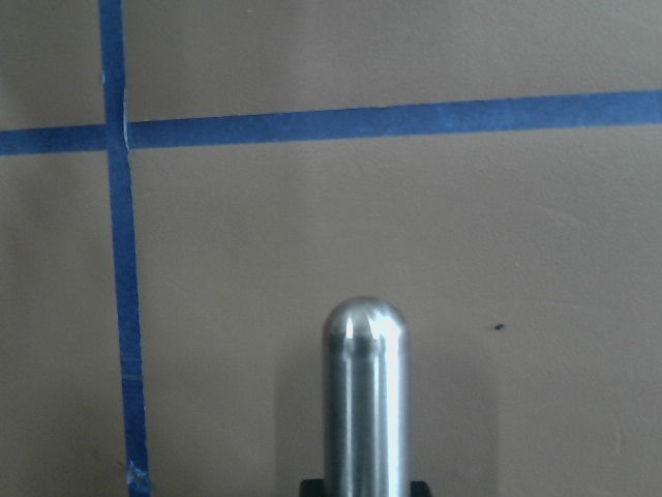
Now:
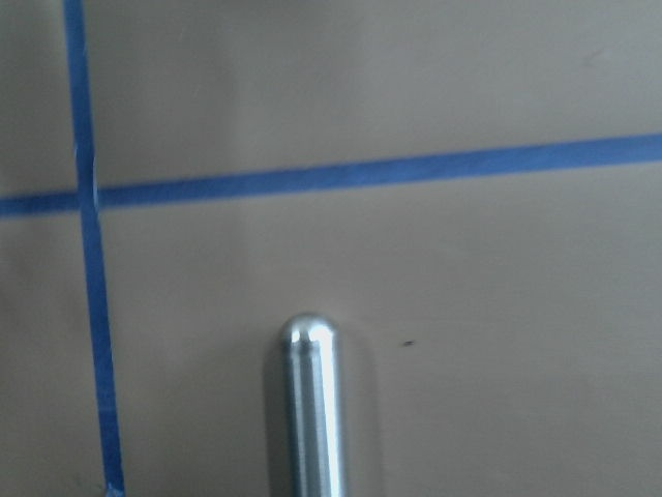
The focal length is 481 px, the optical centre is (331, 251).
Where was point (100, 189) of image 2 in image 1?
[132, 123]
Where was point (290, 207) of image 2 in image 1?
[359, 154]
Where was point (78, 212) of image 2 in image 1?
[104, 148]
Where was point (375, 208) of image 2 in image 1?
[467, 160]
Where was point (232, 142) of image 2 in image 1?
[293, 71]
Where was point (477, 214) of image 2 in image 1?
[596, 174]
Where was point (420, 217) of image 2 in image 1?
[522, 174]
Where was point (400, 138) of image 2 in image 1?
[506, 73]
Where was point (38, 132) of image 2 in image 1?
[61, 51]
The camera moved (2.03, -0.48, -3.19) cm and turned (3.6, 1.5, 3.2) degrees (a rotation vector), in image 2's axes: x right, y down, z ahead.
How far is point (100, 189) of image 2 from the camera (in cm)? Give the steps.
In image 1: (132, 123)
Lens distortion: small
Without the rotation = (132, 123) rotated by (-3.6, -1.5, -3.2) degrees = (114, 165)
Disparity in y = 165 - 189 = -24 px
Pixels from centre = 165 - 251 = -86 px
Depth = (focal length · move down - pixels from centre · move ahead) / disparity = (481 · (-0.48) - (-86) · (-3.19)) / (-24) = (-230.88 - 274.34) / (-24) = -505.22 / (-24) = 21.1 cm
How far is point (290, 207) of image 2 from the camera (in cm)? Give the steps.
In image 1: (359, 154)
Lens distortion: small
Without the rotation = (359, 154) rotated by (-3.6, -1.5, -3.2) degrees = (342, 184)
Disparity in x = 342 - 290 = 52 px
Pixels from centre = 342 - 331 = 11 px
Depth = (focal length · move right - pixels from centre · move ahead) / disparity = (481 · 2.03 - 11 · (-3.19)) / 52 = (976.43 - (-35.09)) / 52 = 1011.52 / 52 = 19.5 cm
